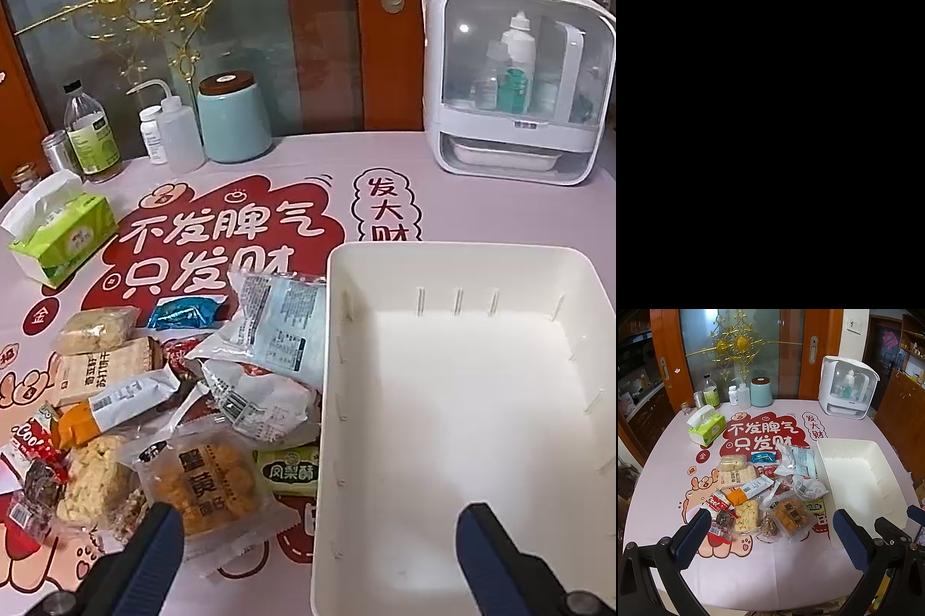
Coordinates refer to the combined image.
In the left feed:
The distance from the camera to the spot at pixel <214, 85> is 650 millimetres.
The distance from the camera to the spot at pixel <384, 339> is 436 millimetres.
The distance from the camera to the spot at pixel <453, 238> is 540 millimetres.
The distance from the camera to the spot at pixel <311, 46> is 708 millimetres.
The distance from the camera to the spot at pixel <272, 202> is 627 millimetres.
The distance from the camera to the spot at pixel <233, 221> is 605 millimetres.
